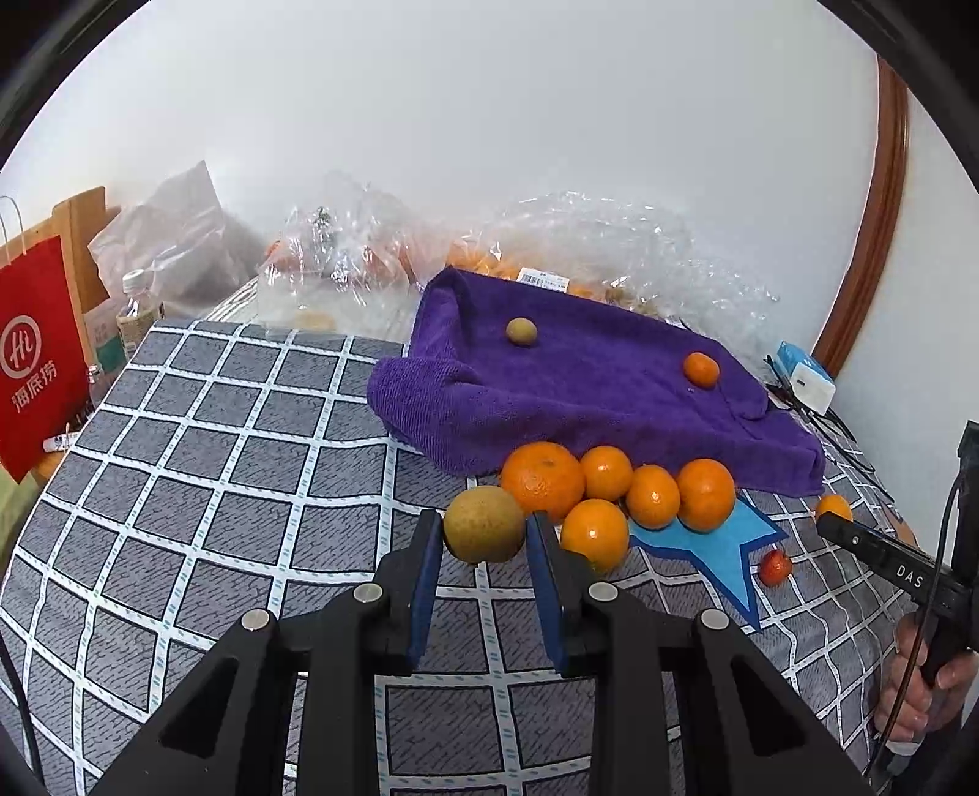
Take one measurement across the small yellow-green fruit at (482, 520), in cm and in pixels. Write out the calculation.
Real size ≈ 2.5 cm
Opposite edges: (479, 486), (487, 561)
Size in the image = √((487 − 479)² + (561 − 486)²) = 75 px
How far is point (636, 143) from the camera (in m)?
0.37
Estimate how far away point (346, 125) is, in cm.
35.9
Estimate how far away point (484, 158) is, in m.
0.40
